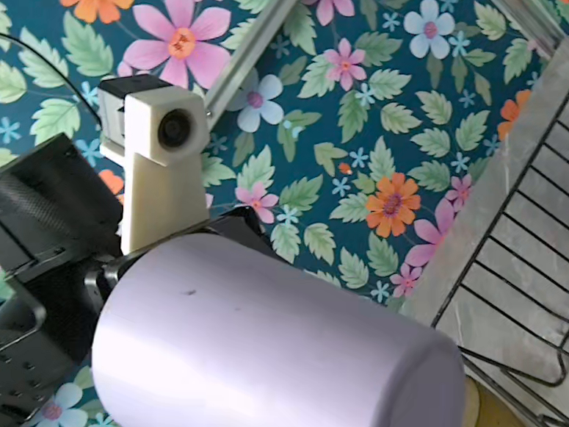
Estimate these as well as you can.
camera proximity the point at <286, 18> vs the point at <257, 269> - the point at <257, 269>
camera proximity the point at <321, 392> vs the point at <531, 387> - the point at <321, 392>
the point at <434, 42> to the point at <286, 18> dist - 9.3 inches
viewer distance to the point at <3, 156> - 29.4 inches
